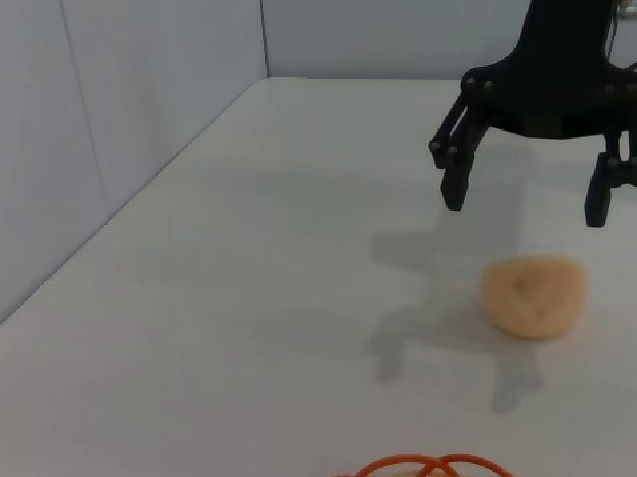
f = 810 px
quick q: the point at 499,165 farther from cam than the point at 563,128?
yes

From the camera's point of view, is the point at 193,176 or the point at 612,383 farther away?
the point at 193,176

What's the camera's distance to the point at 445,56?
0.917 m

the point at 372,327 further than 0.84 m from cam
no

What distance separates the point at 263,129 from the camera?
0.850 m

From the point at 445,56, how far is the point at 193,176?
0.338 m

